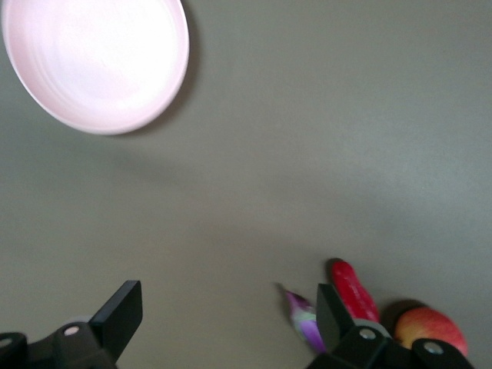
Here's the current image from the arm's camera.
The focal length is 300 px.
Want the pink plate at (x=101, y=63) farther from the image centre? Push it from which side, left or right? right
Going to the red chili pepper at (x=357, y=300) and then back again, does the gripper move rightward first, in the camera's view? yes
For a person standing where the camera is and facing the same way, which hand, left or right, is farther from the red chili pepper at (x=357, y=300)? left
